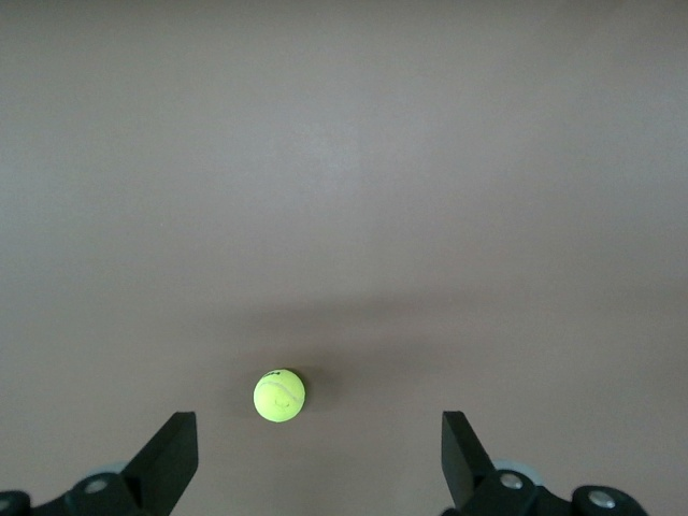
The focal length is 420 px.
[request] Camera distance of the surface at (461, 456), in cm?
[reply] The surface at (461, 456) sits about 12.1 cm away.
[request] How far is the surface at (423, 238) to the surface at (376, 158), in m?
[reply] Close to 0.128 m.
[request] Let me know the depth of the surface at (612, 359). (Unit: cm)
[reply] About 61.2 cm from the camera.
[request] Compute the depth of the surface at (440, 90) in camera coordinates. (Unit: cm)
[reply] 56.0 cm.
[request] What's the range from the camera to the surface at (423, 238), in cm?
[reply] 58.8 cm or so.
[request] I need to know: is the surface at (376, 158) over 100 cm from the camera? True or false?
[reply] false
